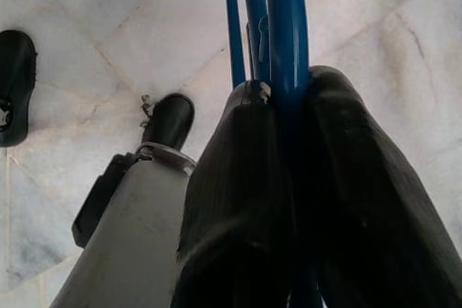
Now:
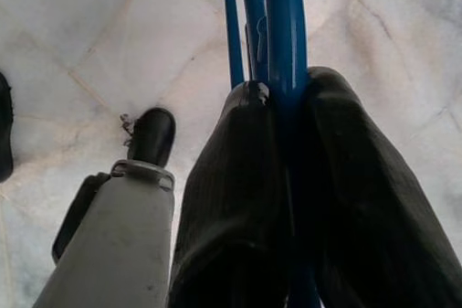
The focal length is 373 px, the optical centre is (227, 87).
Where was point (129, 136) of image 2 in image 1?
[146, 118]
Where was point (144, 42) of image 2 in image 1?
[175, 26]
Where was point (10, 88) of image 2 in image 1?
[36, 53]
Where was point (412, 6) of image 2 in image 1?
[449, 28]
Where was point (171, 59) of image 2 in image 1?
[199, 47]
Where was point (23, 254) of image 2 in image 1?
[25, 220]
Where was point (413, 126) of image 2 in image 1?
[431, 149]
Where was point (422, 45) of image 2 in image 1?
[453, 68]
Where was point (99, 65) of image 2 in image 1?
[126, 42]
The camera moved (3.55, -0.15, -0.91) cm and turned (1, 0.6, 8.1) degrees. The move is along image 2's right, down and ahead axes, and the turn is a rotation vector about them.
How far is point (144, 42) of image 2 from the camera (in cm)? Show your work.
Match in image 1: (175, 26)
Lens distortion: small
With the camera's turn undone = (175, 26) rotated by (-1, -0.6, -8.1) degrees = (164, 41)
Shift in x = 164 - 144 = 20 px
Pixels from centre = 164 - 227 = -63 px
Depth = (focal length * move right - pixels from centre * move ahead) / shift = (373 * 3.55 - (-63) * (-0.91)) / 20 = (1324.15 - 57.33) / 20 = 1266.82 / 20 = 63.3 cm
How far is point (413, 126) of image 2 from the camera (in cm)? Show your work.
Match in image 1: (431, 149)
Lens distortion: small
With the camera's turn undone = (431, 149) rotated by (-1, -0.6, -8.1) degrees = (434, 126)
Shift in x = 434 - 413 = 21 px
Pixels from centre = 434 - 227 = 207 px
Depth = (focal length * move right - pixels from centre * move ahead) / shift = (373 * 3.55 - 207 * (-0.91)) / 21 = (1324.15 - (-188.37)) / 21 = 1512.52 / 21 = 72.0 cm
